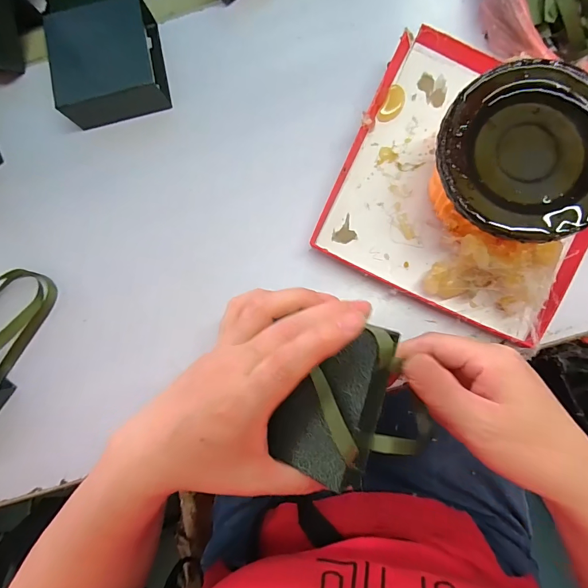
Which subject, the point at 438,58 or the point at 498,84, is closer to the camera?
the point at 498,84

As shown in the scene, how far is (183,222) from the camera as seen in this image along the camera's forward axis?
0.510 metres

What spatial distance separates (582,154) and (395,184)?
0.130 meters

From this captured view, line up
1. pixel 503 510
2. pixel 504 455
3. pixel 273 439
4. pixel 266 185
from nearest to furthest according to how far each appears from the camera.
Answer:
pixel 504 455 → pixel 273 439 → pixel 503 510 → pixel 266 185

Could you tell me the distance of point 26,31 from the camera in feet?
1.226

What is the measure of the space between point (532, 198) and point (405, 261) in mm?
102

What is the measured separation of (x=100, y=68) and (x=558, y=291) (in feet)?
1.386

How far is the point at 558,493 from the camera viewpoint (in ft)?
0.610

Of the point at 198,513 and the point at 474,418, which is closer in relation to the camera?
the point at 474,418

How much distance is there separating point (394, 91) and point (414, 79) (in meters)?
0.020

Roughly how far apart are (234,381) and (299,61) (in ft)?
1.196

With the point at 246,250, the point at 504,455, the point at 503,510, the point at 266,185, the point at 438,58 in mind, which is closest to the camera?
the point at 504,455

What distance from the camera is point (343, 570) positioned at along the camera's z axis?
23.5 cm

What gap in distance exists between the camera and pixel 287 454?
22.1cm

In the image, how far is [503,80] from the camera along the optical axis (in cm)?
22.7

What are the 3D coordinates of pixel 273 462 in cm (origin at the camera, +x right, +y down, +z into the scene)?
(-1.1, 9.8, 21.5)

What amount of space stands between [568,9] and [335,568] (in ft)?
1.505

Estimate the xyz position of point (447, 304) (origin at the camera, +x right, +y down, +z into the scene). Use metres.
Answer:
(0.129, 0.008, 0.296)

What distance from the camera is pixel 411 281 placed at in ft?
0.971

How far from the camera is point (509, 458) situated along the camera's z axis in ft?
0.626

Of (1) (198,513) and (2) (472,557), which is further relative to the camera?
(1) (198,513)

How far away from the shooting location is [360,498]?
0.341m

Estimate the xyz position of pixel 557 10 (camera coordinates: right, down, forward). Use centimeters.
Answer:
(21.7, -23.2, 28.4)
